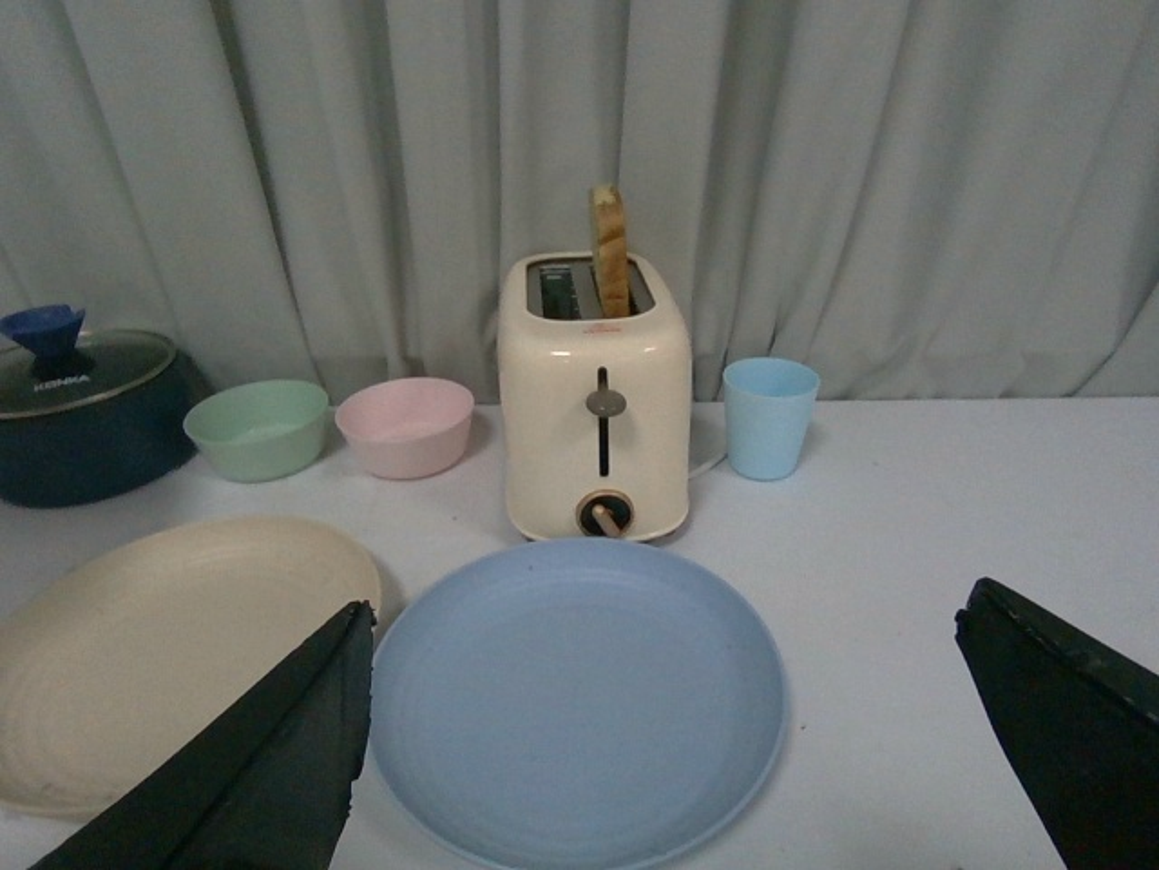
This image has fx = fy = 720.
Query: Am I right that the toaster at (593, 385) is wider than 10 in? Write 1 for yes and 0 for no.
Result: 0
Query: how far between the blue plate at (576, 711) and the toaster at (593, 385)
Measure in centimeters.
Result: approx 19.2 cm
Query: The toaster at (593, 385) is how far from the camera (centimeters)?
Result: The depth is 44.9 cm.
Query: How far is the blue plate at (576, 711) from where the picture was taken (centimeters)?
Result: 39.7 cm, roughly.
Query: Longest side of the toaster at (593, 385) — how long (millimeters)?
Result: Estimated 195 mm.
